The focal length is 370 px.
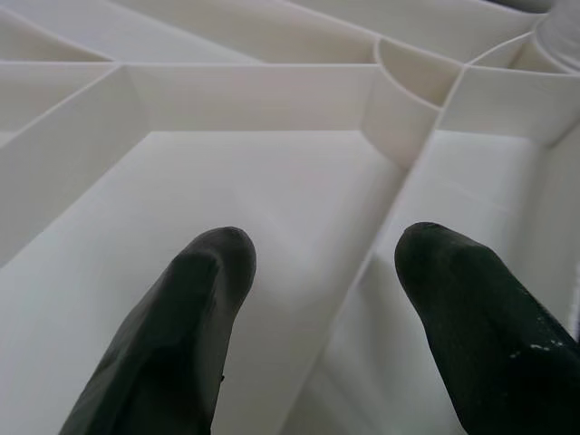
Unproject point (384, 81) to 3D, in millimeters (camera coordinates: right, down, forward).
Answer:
(37, -55, 151)

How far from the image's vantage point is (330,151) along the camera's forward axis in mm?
163

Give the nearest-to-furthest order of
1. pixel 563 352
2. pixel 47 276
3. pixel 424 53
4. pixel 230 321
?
1. pixel 563 352
2. pixel 230 321
3. pixel 47 276
4. pixel 424 53

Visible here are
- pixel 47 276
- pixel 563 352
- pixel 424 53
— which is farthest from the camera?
pixel 424 53

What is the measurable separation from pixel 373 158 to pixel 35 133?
0.14m

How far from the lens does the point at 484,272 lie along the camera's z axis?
0.07 m

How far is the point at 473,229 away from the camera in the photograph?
135 mm

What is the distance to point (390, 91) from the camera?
0.15 meters

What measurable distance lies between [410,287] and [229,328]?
45mm

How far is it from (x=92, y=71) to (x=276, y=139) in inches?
3.03

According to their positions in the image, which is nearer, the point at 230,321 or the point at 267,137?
the point at 230,321

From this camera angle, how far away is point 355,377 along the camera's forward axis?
96 millimetres

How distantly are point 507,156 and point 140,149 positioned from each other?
0.529 feet

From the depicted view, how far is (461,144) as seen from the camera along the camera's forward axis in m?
0.16

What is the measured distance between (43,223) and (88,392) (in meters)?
0.10

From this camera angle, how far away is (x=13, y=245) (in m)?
0.12

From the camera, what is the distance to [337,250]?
0.421 ft

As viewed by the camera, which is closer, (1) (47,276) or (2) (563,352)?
(2) (563,352)

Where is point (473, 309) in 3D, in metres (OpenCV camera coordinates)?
(0.032, 0.017, 0.065)

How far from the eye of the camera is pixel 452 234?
8.9 centimetres

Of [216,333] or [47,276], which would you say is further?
[47,276]

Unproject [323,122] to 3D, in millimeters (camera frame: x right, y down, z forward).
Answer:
(13, -42, 167)

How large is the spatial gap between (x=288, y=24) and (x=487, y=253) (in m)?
0.16
